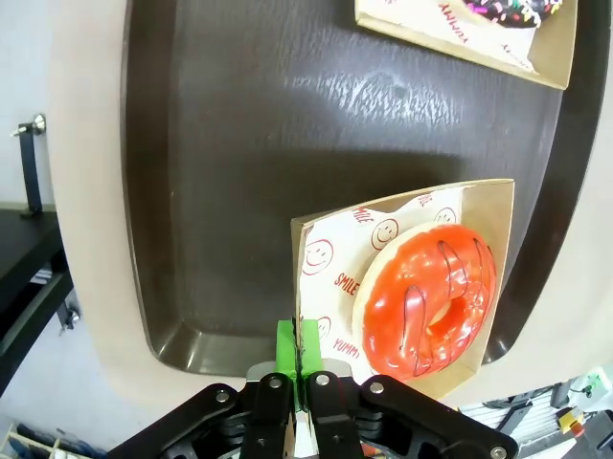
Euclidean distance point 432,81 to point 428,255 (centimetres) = 9.9
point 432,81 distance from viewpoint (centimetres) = 17.4
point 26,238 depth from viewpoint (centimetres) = 81.6
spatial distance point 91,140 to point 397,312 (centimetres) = 19.5
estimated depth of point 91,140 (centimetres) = 17.6
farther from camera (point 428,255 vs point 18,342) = point 18,342
